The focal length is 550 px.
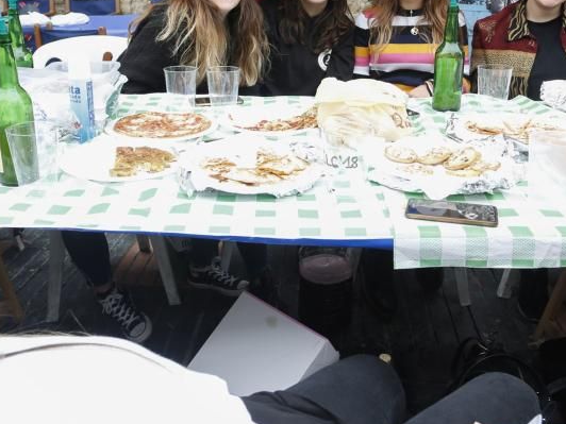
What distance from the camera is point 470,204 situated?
143 centimetres

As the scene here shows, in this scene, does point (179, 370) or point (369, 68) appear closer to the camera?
point (179, 370)

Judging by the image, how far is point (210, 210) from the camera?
1.46m

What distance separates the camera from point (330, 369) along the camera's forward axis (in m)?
1.49

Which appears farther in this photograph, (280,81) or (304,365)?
(280,81)

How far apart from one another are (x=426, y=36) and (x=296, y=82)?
29.7 inches

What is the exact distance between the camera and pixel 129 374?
0.93 meters

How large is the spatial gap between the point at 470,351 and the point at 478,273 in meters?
1.11

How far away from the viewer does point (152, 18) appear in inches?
110

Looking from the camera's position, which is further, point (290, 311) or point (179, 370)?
point (290, 311)

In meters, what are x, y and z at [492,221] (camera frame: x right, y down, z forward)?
(0.50, 0.02, 1.35)

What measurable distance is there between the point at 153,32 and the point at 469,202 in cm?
195

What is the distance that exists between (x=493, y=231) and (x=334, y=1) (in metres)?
2.15

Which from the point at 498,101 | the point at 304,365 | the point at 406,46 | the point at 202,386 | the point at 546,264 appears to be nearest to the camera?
the point at 202,386

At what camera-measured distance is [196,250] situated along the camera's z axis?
2906 mm

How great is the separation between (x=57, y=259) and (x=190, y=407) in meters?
1.78

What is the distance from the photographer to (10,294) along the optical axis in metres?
2.56

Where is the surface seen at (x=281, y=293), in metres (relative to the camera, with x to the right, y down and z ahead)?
(-0.01, 0.42, 2.91)

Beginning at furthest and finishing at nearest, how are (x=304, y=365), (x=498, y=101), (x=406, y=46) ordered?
(x=406, y=46)
(x=498, y=101)
(x=304, y=365)

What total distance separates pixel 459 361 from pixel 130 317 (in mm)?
1440

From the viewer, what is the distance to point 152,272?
310 centimetres

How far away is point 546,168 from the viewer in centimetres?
151

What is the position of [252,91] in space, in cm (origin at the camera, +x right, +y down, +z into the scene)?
(-16, -65, 292)
